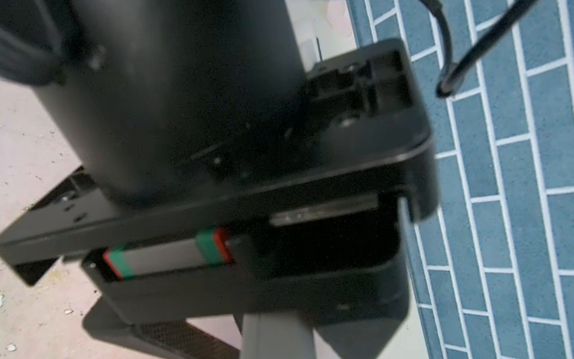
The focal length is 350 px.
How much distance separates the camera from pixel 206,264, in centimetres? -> ~7.3 cm.
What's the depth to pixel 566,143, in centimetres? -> ~39.6 cm.
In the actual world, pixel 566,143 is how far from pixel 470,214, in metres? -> ~0.129 m.
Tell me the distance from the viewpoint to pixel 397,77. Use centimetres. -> ~8.4 cm.
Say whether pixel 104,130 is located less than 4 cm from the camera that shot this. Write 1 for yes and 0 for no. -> 0
